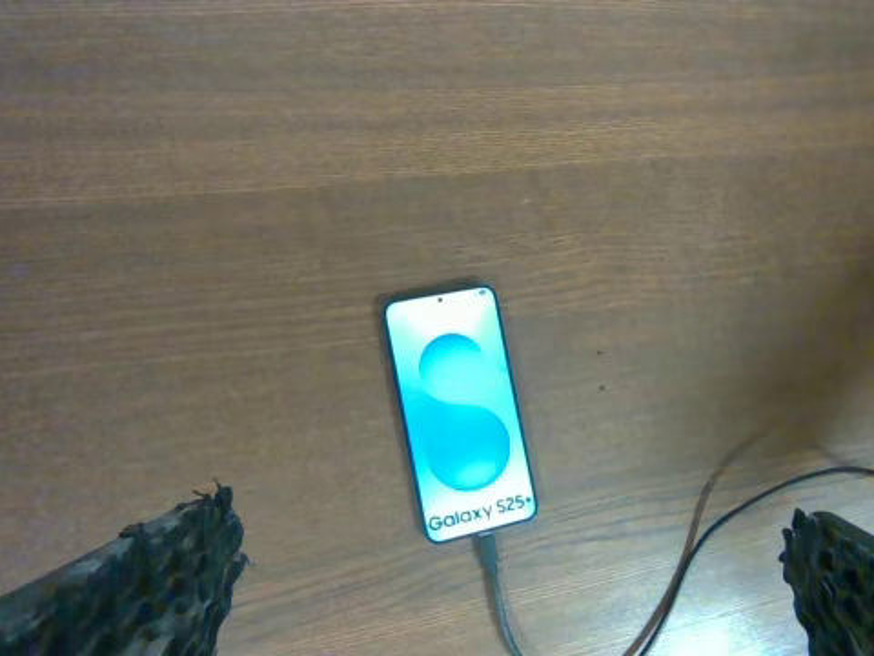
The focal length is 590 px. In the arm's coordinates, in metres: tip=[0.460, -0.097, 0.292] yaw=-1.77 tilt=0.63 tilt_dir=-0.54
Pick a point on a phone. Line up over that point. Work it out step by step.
Phone: pixel (445, 327)
Where the gripper would land: (414, 441)
Gap right in the picture ≈ 0.017 m
Gap up in the picture ≈ 0.073 m
Picture right, in the arm's axes = (cos(yaw), sin(yaw)) = (cos(-1.77), sin(-1.77)) = (-0.198, -0.980)
Picture up, in the arm's axes = (-sin(yaw), cos(yaw)) = (0.980, -0.198)
Move = gap right × picture right + gap up × picture up = 0.017 × (-0.198, -0.980) + 0.073 × (0.980, -0.198) = (0.068, -0.031) m
Goal = tip + move = (0.460, -0.097) + (0.068, -0.031) = (0.528, -0.128) m
Length of the move = √(0.068² + (-0.031)²) = 0.075 m
Lined up to begin with (within 0.02 m)? 0.075 ≥ 0.02, so no
